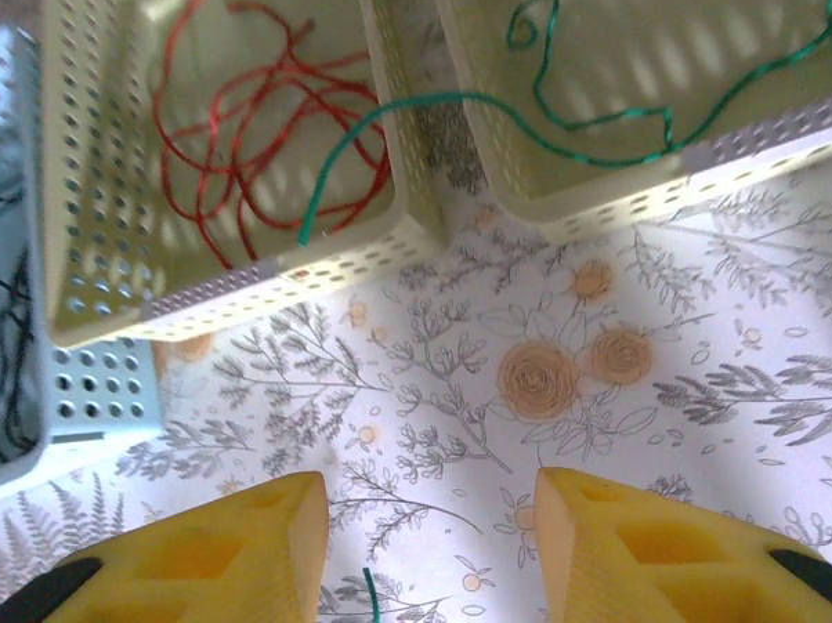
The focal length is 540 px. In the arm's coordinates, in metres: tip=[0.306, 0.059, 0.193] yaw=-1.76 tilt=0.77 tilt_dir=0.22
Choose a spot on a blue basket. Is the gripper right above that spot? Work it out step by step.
Blue basket: pixel (102, 390)
Where the gripper would land: (565, 451)
Error right in the picture ≈ -0.247 m
Error up in the picture ≈ 0.036 m
Picture right, in the arm's axes = (cos(yaw), sin(yaw)) = (cos(-1.76), sin(-1.76)) = (-0.188, -0.982)
Picture up, in the arm's axes = (-sin(yaw), cos(yaw)) = (0.982, -0.188)
Move = error right × picture right + error up × picture up = -0.247 × (-0.188, -0.982) + 0.036 × (0.982, -0.188) = (0.082, 0.236) m
New position = tip + move = (0.306, 0.059) + (0.082, 0.236) = (0.388, 0.295) m
Distance to move = √(0.082² + 0.236²) = 0.250 m
Lined up (within 0.02 m)? 0.250 ≥ 0.02, so no
